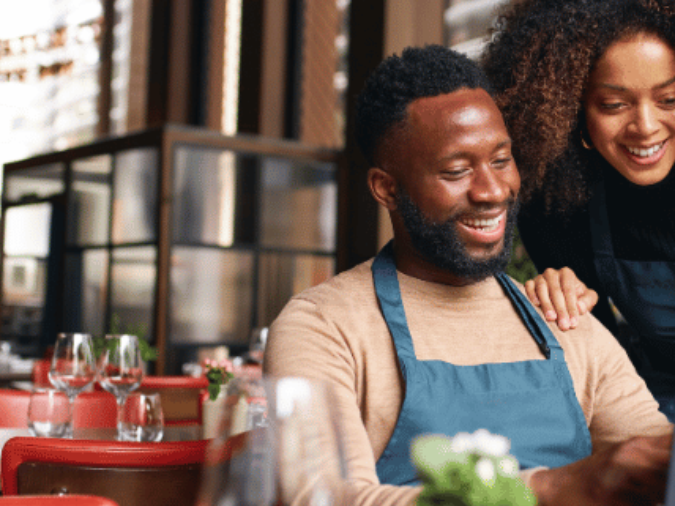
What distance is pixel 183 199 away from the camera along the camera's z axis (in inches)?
233

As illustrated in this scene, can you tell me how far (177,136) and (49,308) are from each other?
187cm

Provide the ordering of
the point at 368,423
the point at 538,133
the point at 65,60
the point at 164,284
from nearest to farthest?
the point at 368,423 < the point at 538,133 < the point at 164,284 < the point at 65,60

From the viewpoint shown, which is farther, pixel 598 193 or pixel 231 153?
pixel 231 153

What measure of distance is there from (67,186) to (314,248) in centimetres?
183

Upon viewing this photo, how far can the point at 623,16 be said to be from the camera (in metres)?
1.54

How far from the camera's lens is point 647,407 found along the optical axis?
1.44 m

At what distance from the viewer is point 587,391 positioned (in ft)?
4.72

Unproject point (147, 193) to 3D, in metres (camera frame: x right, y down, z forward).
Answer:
(-1.20, -0.38, 6.11)

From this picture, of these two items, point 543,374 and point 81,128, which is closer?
point 543,374

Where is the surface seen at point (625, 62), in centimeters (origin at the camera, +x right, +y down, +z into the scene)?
(47, -31, 150)

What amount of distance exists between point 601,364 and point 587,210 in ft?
1.23

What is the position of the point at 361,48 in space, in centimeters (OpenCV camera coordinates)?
(14, -119, 550)

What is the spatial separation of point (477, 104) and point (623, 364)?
18.8 inches

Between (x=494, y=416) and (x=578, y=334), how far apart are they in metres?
0.28

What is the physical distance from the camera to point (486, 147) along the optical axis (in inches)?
54.3

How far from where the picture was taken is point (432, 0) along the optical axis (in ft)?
18.0

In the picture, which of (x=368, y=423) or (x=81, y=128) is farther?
(x=81, y=128)

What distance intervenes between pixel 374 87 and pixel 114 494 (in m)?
0.79

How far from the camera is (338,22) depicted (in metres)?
6.75

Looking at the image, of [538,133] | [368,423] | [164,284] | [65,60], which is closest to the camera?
[368,423]

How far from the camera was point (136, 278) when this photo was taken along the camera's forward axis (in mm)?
6171

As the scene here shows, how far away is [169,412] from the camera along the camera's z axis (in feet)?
10.2
